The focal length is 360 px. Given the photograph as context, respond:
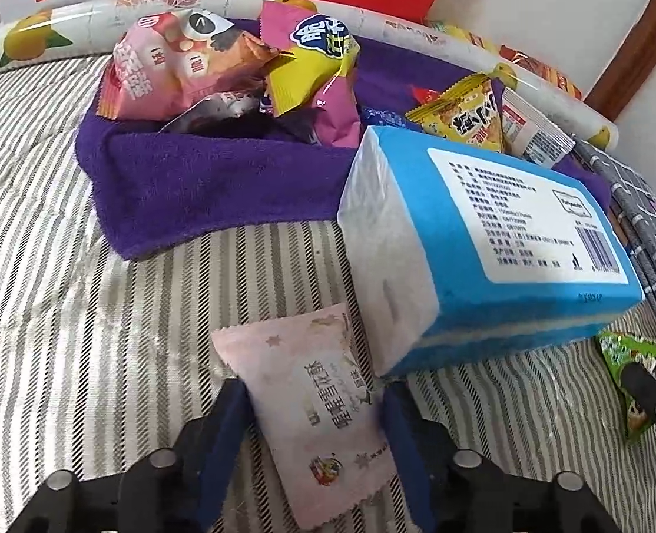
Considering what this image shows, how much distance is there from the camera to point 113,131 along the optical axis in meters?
0.13

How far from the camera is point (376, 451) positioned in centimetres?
11.0

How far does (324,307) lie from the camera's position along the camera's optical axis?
15.3 cm

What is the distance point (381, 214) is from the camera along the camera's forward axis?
5.22 inches

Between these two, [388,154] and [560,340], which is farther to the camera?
[560,340]

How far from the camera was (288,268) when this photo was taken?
0.523ft

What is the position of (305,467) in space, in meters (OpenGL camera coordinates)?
(-0.007, -0.064, -0.103)

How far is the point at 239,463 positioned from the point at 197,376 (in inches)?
1.38

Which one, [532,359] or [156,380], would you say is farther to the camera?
[532,359]

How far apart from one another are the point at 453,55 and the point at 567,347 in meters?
0.31

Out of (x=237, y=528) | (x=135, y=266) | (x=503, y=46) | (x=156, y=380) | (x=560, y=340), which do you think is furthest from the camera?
(x=503, y=46)

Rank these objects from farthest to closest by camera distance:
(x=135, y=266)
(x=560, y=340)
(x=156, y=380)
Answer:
(x=560, y=340), (x=135, y=266), (x=156, y=380)

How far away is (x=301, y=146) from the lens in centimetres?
15.3

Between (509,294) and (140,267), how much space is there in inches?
5.56

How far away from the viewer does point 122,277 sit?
134 millimetres

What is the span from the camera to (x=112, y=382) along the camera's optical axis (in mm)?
108

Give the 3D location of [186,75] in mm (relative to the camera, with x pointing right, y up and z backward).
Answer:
(-68, 97, -152)

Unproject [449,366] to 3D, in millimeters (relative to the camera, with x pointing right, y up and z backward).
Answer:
(53, -43, -148)

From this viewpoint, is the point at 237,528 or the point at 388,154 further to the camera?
the point at 388,154

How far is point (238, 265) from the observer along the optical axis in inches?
6.03

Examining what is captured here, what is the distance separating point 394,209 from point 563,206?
98mm

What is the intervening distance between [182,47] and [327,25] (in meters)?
0.08

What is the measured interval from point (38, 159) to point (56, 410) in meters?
0.16
